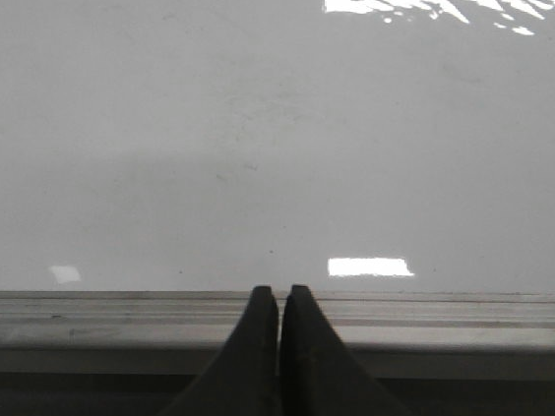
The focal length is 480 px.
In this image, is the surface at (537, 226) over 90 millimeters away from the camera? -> Yes
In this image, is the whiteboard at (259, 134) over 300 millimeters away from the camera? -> No
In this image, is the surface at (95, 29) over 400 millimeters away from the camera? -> No
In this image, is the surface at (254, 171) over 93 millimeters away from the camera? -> Yes
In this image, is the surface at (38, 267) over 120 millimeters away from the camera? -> Yes
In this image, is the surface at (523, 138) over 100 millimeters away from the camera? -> Yes
